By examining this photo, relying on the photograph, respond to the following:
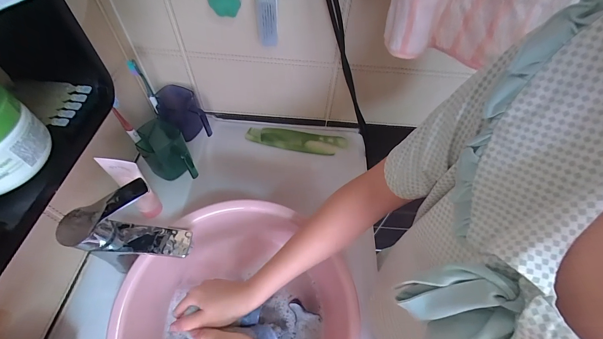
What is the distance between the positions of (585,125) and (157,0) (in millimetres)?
578

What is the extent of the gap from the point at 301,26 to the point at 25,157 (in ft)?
1.349

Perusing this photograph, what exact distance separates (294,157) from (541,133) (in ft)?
1.613

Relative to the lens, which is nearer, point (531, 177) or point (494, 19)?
point (531, 177)

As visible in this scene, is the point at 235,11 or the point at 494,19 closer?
the point at 494,19

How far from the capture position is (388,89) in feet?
1.932

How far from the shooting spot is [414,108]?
0.623 m

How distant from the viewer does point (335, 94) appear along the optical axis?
60.6cm

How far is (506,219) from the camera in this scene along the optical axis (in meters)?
0.192

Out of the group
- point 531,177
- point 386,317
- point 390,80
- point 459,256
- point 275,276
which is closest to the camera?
point 531,177

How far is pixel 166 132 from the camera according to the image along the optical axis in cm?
56.5

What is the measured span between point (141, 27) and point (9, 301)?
466mm

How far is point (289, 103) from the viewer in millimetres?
637

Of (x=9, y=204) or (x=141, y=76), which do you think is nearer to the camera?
(x=9, y=204)

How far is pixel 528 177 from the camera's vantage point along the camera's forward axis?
7.14 inches

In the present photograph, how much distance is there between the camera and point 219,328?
1.182 ft

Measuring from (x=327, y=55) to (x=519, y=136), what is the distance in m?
0.409

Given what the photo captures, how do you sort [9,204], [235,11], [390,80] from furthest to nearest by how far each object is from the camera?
[390,80] → [235,11] → [9,204]

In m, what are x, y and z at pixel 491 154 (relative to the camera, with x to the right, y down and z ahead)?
(0.138, -0.011, 0.197)

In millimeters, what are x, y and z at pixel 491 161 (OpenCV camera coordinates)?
(138, -6, 197)

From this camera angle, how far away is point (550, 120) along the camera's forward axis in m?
0.171

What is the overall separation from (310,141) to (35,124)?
49.1 cm

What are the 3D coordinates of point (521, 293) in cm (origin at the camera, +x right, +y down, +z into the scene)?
(13.7, 7.7, 17.0)
